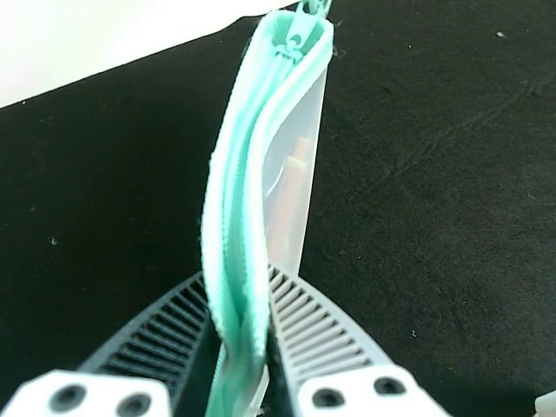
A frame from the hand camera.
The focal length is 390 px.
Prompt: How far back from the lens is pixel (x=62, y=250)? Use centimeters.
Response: 29.5 centimeters.

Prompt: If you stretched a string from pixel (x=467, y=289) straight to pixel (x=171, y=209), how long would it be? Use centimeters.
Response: 23.1 centimeters.

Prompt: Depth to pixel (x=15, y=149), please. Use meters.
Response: 0.333 meters.

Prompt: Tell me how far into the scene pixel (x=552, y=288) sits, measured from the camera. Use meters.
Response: 0.293 meters.

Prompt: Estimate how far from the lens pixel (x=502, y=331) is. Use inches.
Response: 11.0 inches.

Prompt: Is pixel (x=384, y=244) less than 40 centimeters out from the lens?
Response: Yes.

